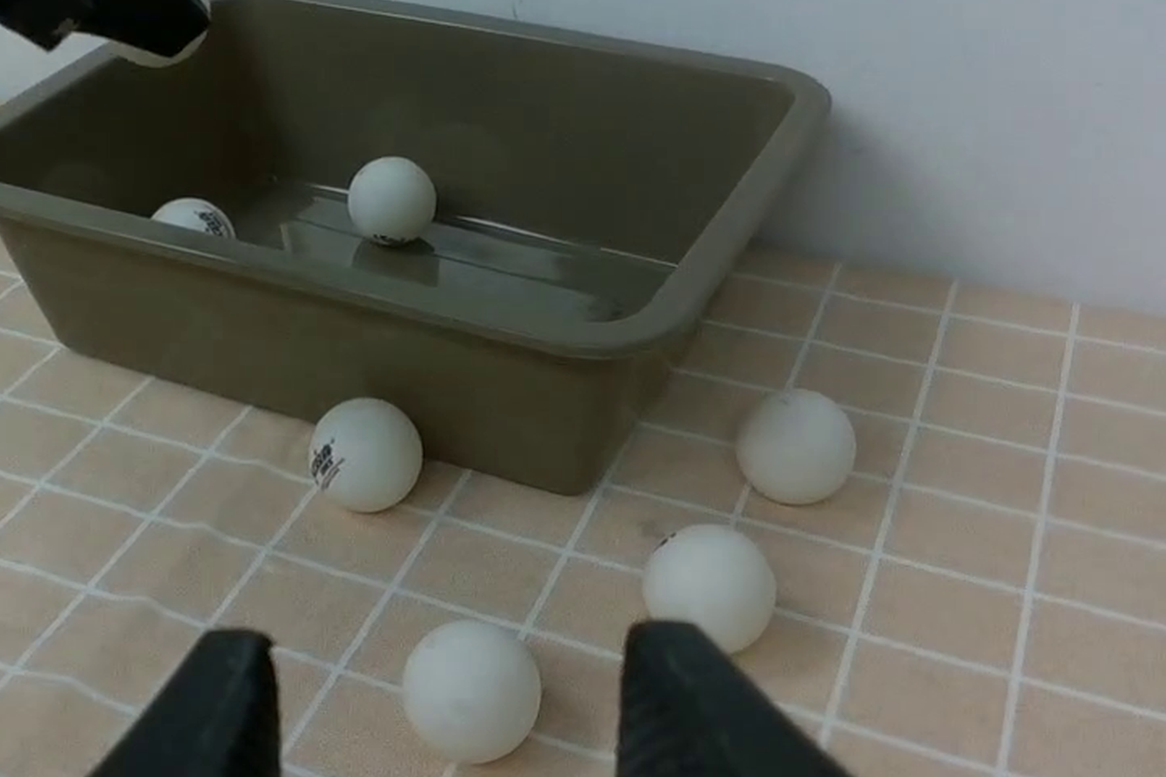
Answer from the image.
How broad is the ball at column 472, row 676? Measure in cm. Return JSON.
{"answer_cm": 3.9}
